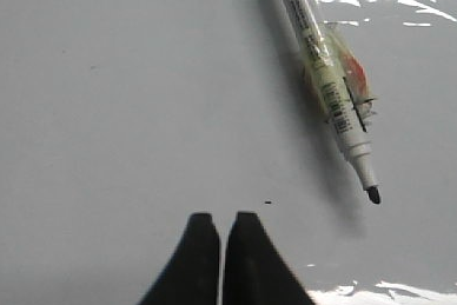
What's the approach-axis offset to the uncapped black-tipped marker at pixel (x=319, y=66) from the fingertips? Use centimetres.
15.7 centimetres in the pointing direction.
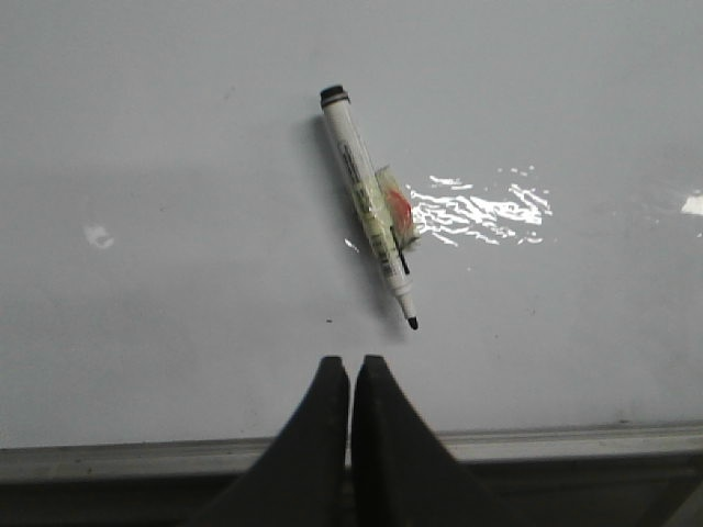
What's the approach-axis offset to the uncapped white marker at pixel (x=368, y=210) from the fingertips? Use centimetres.
16.6 centimetres in the pointing direction.
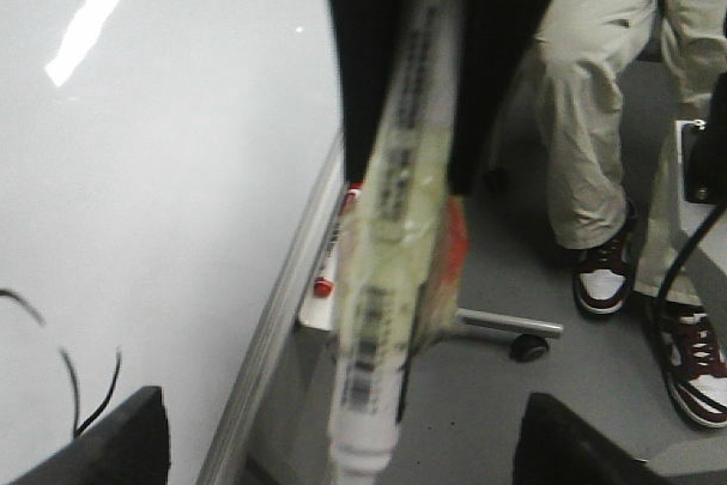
What's the approach-axis offset to the strokes at pixel (x=77, y=388) from the fingertips? Use centimetres.
11.9 centimetres in the pointing direction.
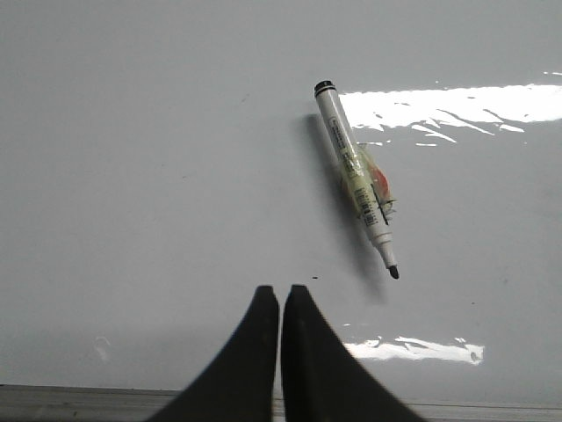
What's the approach-axis offset to the white uncapped marker at pixel (x=356, y=181) from the fingertips? Use centimetres.
15.5 centimetres in the pointing direction.
